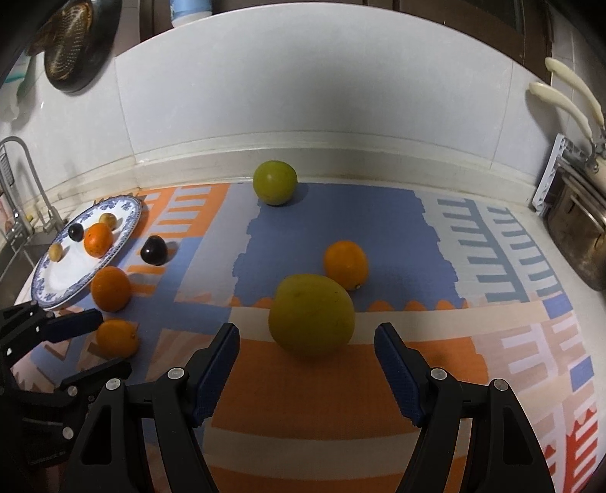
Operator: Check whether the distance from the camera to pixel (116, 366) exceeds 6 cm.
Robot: Yep
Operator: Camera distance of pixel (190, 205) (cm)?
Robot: Approximately 27.0 cm
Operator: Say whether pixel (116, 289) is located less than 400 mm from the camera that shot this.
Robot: Yep
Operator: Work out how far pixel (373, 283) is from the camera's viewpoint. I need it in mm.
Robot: Approximately 178 mm
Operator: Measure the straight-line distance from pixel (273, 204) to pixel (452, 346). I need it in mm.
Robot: Approximately 215 mm
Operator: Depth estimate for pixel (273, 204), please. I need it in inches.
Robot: Approximately 9.9 in
